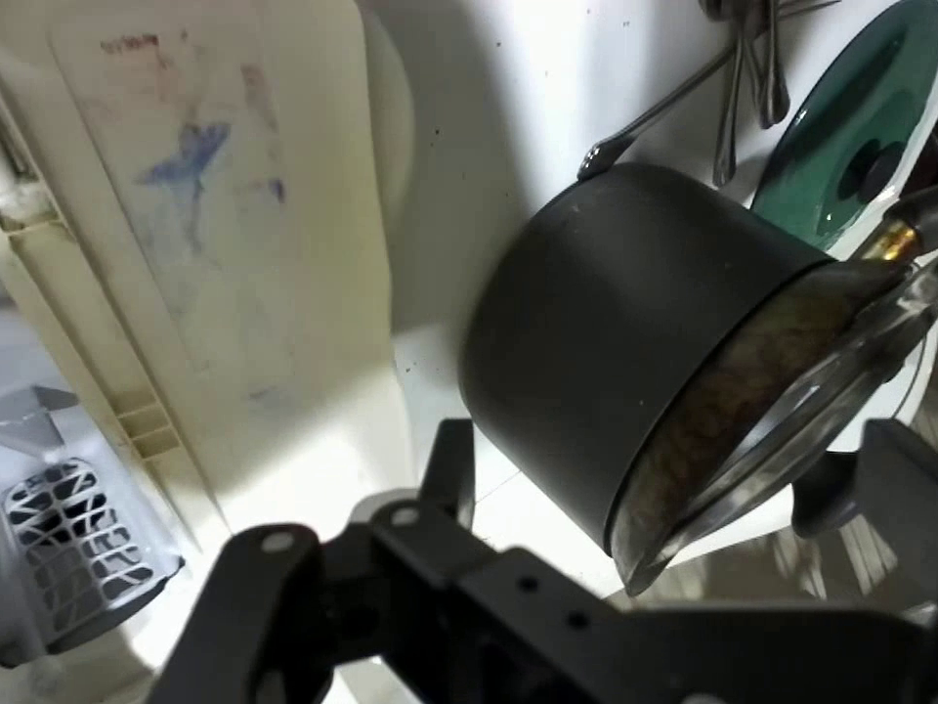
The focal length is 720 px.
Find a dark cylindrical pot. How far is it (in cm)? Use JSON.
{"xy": [644, 262], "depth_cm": 31.4}
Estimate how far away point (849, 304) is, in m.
0.261
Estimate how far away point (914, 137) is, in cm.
61.4
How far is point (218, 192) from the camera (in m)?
0.220
